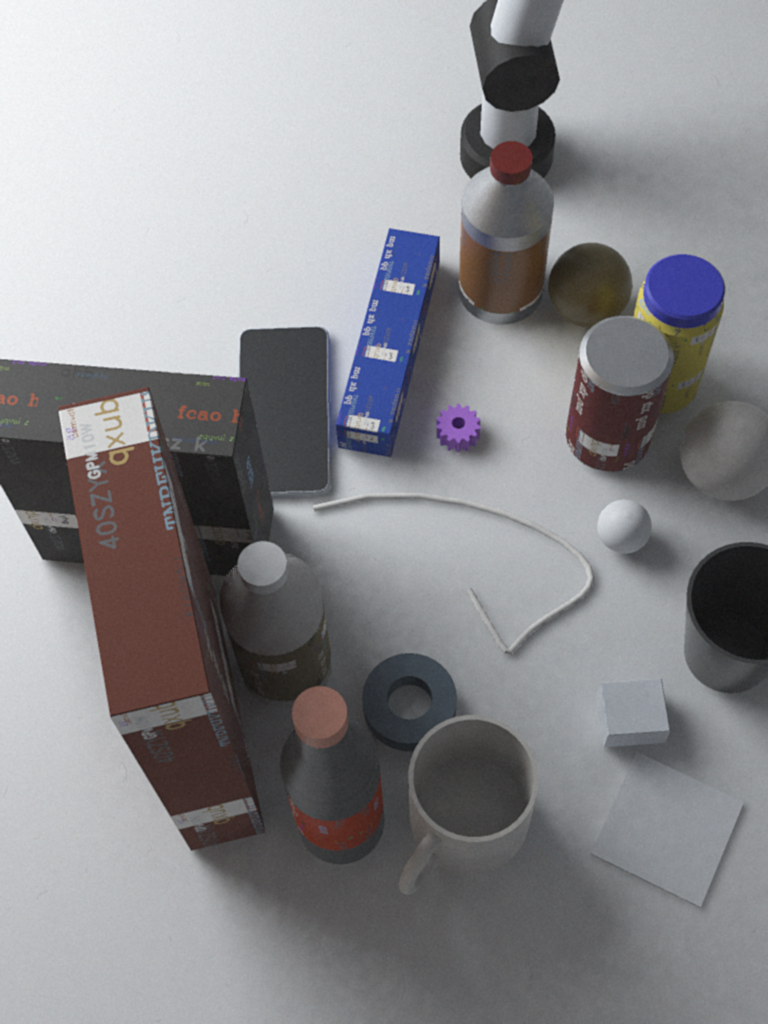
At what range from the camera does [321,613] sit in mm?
949

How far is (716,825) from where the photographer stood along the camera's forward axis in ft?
3.243

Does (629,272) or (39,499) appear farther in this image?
(629,272)

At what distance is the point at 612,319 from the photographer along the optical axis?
1.032 meters

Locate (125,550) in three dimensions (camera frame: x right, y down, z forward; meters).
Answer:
(-0.139, 0.021, 0.777)

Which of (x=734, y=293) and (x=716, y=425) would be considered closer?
(x=716, y=425)

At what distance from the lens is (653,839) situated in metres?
0.985

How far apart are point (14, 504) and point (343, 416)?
0.253 metres

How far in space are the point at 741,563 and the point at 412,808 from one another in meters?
0.283

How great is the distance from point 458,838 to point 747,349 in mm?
489

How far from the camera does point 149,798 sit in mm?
1010

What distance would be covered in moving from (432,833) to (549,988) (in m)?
0.136

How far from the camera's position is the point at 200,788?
87.5 cm

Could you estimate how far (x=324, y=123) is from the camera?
1.277 meters

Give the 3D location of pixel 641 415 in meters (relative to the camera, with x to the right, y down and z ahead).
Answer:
(0.184, -0.069, 1.038)

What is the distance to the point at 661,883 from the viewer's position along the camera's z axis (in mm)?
972

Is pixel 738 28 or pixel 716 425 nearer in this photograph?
pixel 716 425

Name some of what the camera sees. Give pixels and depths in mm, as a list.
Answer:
- can (618, 392): 1009 mm
- mug (468, 798): 1000 mm
